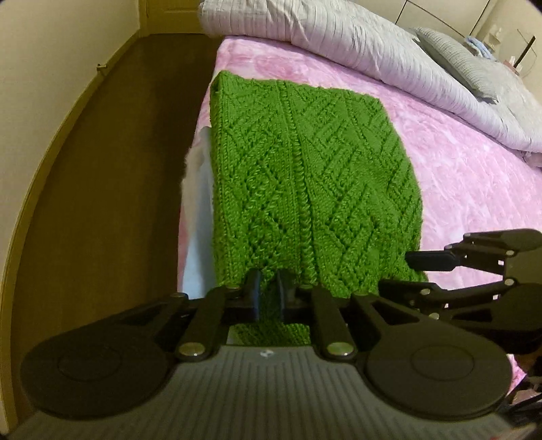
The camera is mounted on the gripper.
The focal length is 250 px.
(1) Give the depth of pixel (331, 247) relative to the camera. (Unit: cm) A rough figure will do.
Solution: roughly 17 cm
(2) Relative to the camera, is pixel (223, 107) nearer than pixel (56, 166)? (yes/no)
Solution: yes
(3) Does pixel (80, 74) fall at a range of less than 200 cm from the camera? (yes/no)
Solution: yes
